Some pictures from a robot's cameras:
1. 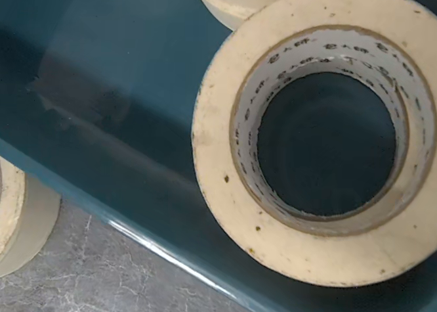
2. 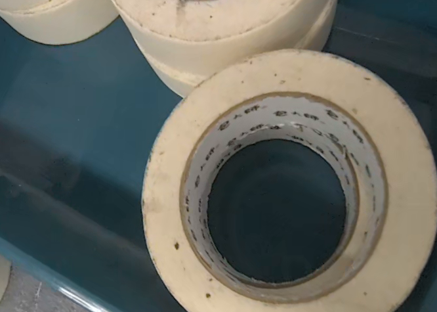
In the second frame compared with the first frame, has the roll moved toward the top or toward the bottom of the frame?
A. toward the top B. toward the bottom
B. toward the bottom
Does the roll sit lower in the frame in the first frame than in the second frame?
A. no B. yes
A. no
